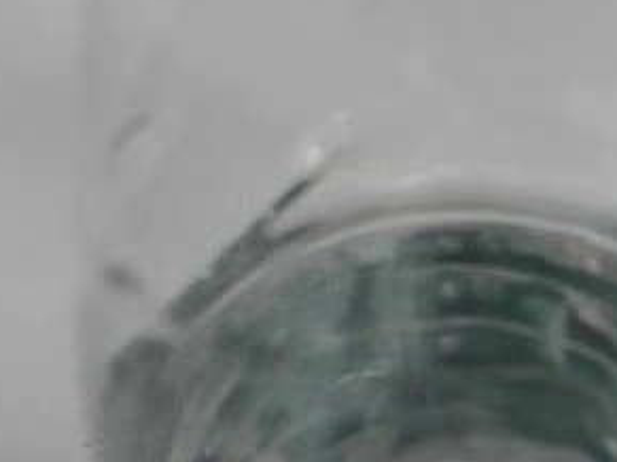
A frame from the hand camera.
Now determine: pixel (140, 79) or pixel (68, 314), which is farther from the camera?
Pixel (140, 79)

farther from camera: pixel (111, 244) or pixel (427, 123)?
Pixel (427, 123)

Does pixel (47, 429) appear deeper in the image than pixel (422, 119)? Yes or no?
No

